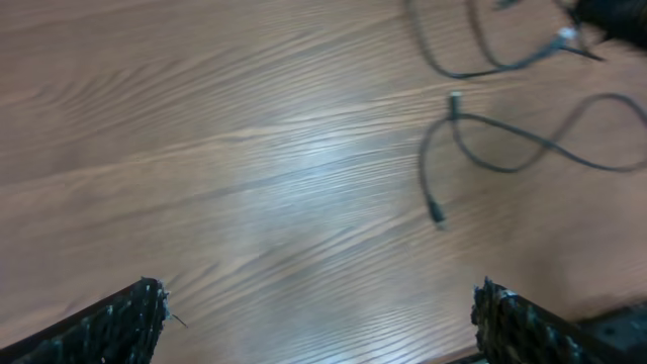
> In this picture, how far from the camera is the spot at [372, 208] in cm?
44.6 cm
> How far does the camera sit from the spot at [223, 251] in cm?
42.5 cm
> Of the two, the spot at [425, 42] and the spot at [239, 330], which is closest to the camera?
The spot at [239, 330]
